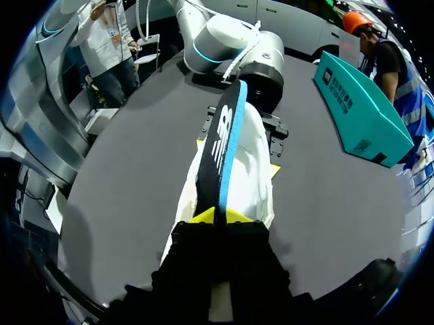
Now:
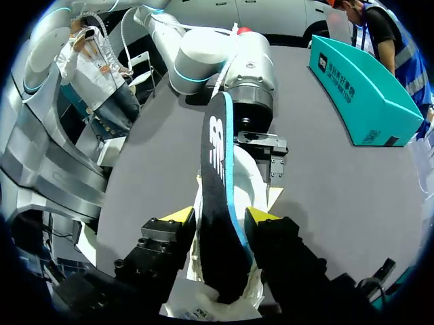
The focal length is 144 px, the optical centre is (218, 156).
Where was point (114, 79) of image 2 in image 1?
[122, 51]
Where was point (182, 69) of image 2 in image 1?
[201, 46]
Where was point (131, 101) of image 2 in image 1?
[132, 77]
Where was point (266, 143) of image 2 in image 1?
[269, 122]
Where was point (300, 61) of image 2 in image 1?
[305, 73]
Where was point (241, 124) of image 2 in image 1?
[253, 95]
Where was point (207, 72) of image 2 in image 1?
[223, 55]
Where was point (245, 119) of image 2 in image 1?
[258, 92]
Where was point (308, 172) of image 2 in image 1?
[302, 164]
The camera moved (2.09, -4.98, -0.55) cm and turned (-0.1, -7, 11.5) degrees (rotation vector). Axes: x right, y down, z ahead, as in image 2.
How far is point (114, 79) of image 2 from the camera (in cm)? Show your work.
Same point in image 1: (122, 51)
Lens distortion: too large to triangulate
Depth by eye ≈ 78.2 cm
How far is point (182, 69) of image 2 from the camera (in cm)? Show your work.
Same point in image 1: (201, 46)
Lens distortion: too large to triangulate
Depth by eye ≈ 25.9 cm
